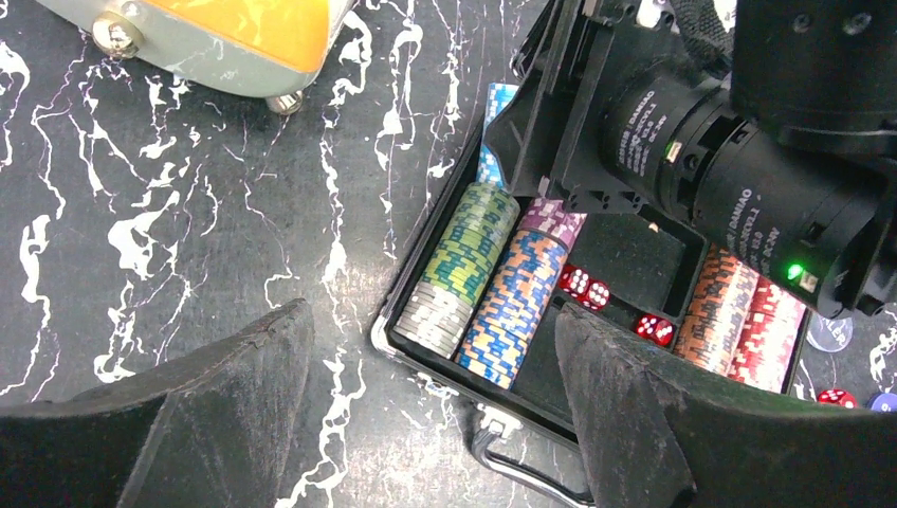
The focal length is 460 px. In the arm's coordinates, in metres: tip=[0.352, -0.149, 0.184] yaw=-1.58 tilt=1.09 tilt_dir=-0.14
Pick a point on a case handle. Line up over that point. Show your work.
Case handle: pixel (496, 423)
Where the gripper would land: (383, 328)
Offset right in the picture ≈ 0.074 m
Offset up in the picture ≈ -0.058 m
Picture right, in the arm's axes = (cos(yaw), sin(yaw)) = (cos(-1.58), sin(-1.58)) = (-0.009, -1.000)
Picture up, in the arm's axes = (-sin(yaw), cos(yaw)) = (1.000, -0.009)
Move = offset right × picture right + offset up × picture up = 0.074 × (-0.009, -1.000) + (-0.058) × (1.000, -0.009) = (-0.059, -0.073) m
Goal = tip + move = (0.352, -0.149) + (-0.059, -0.073) = (0.293, -0.222) m
Length of the move = √((-0.059)² + (-0.073)²) = 0.094 m
Lined up to begin with (within 0.02 m)? 0.094 ≥ 0.02, so no
